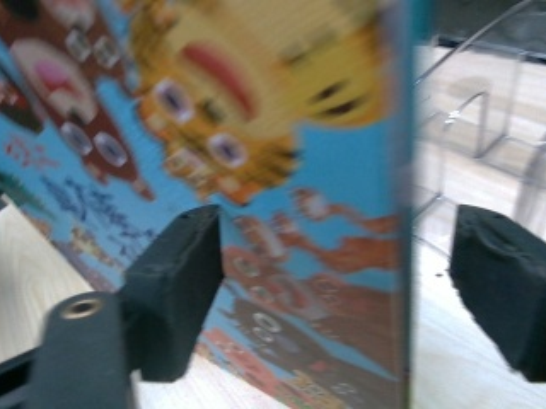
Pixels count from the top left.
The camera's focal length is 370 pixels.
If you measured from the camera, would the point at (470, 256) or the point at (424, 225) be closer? the point at (470, 256)
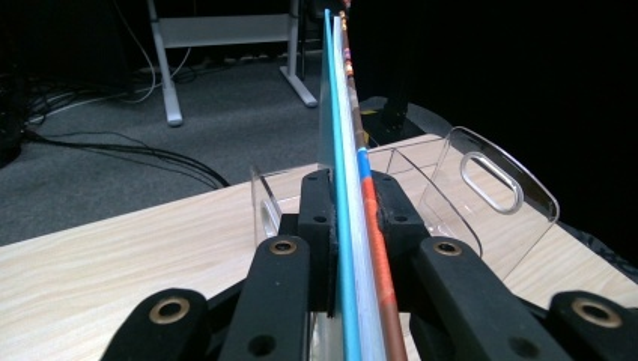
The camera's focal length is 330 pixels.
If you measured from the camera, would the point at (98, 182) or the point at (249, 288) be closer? the point at (249, 288)
